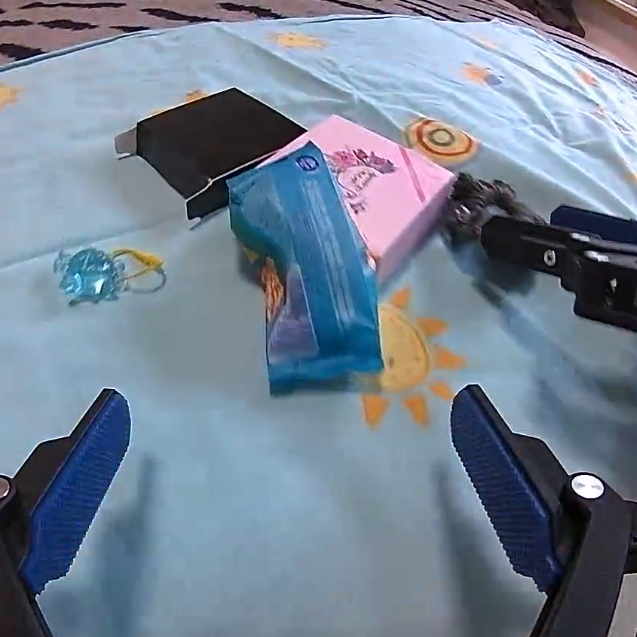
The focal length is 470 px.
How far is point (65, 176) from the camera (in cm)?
22.8
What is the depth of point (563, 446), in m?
0.142
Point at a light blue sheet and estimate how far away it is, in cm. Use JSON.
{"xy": [291, 577], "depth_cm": 11.0}
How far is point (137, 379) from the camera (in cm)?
15.1
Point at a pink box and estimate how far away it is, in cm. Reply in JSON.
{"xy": [396, 193], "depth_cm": 19.8}
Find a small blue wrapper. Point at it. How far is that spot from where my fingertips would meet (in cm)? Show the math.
Where the fingertips would meet: at (293, 390), depth ≈ 13.1 cm
Small blue wrapper: at (291, 217), depth ≈ 16.3 cm
Ahead = object depth - fingertip depth = 16.3 - 13.1 = 3.2 cm
Right of the fingertips ≈ -0.1 cm
Down from the fingertips ≈ -5.3 cm
Total distance = √(ahead² + right² + down²) = √(3.2² + (-0.1)² + (-5.3)²) = 6.2 cm
